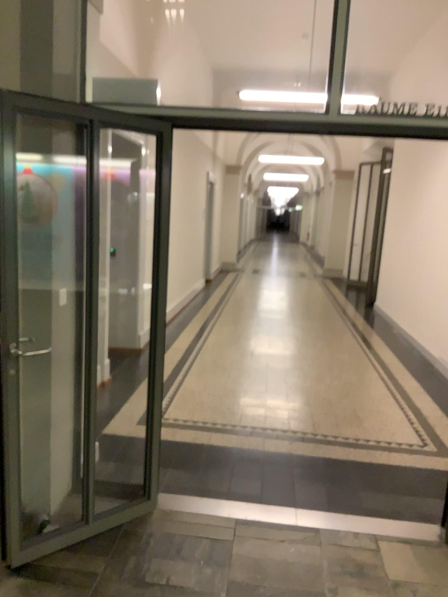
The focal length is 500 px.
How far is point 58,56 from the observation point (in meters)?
2.46

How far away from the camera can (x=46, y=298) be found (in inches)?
98.5

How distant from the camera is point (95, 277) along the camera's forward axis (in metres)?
2.34

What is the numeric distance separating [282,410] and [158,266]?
2195mm

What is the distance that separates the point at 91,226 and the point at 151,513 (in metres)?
1.60

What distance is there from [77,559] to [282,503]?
1.17 m

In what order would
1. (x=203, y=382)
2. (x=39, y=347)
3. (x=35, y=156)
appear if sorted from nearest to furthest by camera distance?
(x=35, y=156) < (x=39, y=347) < (x=203, y=382)

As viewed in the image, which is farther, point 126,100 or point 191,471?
point 191,471

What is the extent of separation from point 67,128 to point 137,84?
599 mm

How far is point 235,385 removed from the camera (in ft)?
15.7

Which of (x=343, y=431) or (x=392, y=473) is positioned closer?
(x=392, y=473)

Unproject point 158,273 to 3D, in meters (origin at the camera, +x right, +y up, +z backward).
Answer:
(-0.34, 0.10, -2.64)

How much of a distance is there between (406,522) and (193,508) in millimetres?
1189

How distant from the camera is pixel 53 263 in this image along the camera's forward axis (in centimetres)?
250

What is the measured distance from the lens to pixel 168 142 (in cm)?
249

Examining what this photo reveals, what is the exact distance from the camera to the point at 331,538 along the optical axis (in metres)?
2.63

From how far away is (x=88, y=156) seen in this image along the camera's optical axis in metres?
2.28

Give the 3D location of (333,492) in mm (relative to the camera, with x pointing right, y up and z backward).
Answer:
(678, -1228, -3076)

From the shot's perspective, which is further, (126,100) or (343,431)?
(343,431)

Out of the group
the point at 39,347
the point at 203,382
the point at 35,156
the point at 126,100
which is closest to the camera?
the point at 35,156

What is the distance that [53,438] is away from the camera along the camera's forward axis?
267cm

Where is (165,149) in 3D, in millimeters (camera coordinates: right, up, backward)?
(-284, 706, -2479)

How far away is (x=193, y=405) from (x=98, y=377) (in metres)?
1.94
